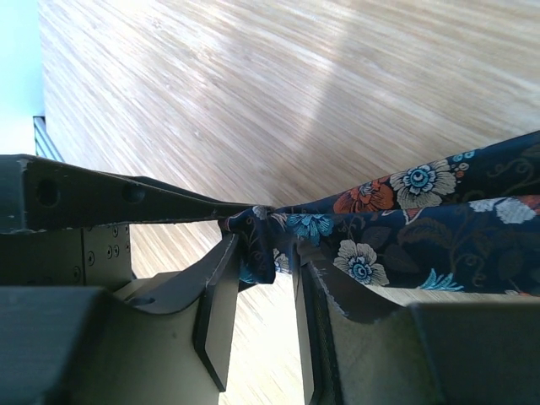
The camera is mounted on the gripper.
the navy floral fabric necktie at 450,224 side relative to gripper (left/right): right
